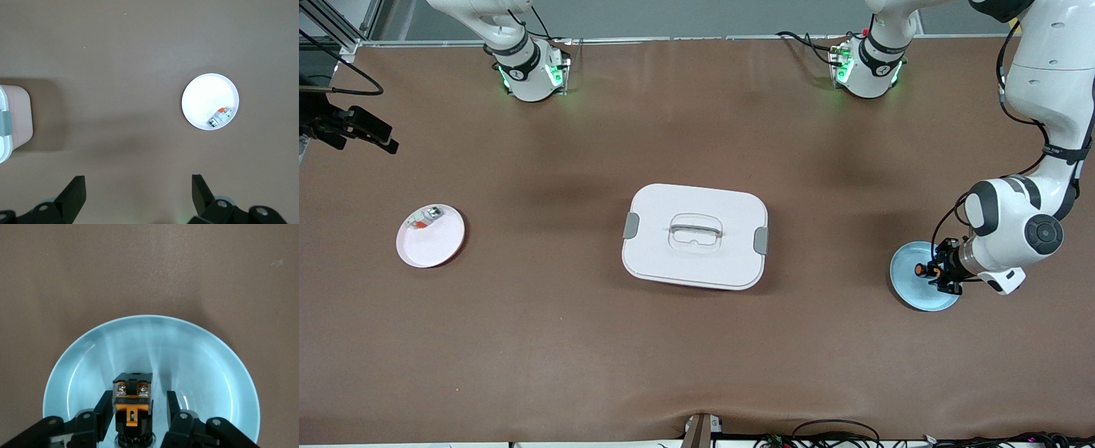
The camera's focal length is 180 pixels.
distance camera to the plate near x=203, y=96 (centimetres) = 59
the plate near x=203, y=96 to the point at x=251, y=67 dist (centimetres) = 18
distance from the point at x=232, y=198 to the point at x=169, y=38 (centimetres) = 60
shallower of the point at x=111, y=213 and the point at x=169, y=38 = point at x=169, y=38
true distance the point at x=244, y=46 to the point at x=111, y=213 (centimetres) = 74
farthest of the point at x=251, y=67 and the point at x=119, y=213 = point at x=119, y=213
